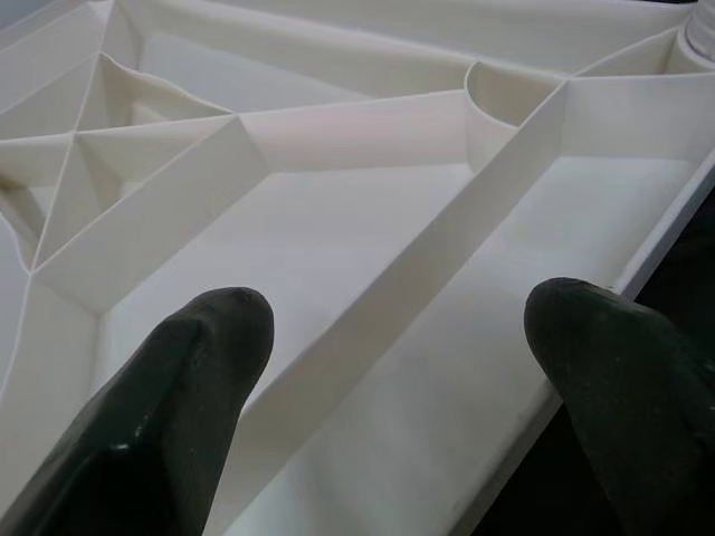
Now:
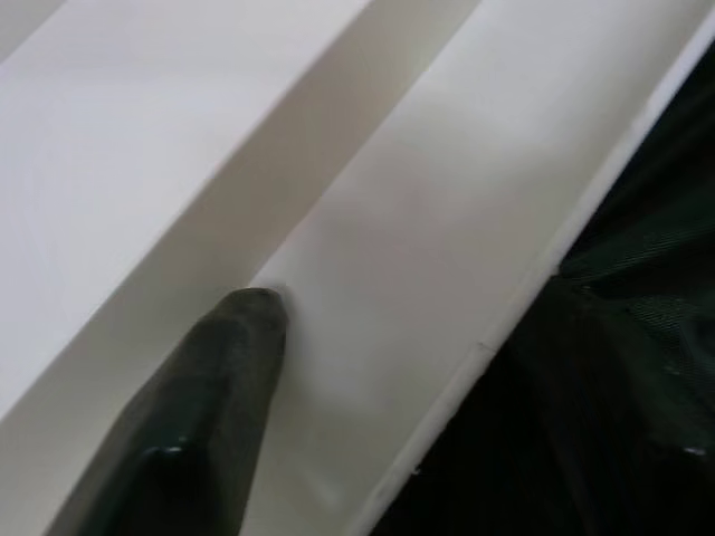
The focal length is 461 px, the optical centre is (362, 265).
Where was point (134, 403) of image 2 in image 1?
on the gripper
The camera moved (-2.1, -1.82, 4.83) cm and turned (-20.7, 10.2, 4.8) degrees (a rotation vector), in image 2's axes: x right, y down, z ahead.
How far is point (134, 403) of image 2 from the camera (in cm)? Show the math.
Same point in image 1: it moves with the camera, so can't triangulate
Depth by eye ≈ 6.1 cm
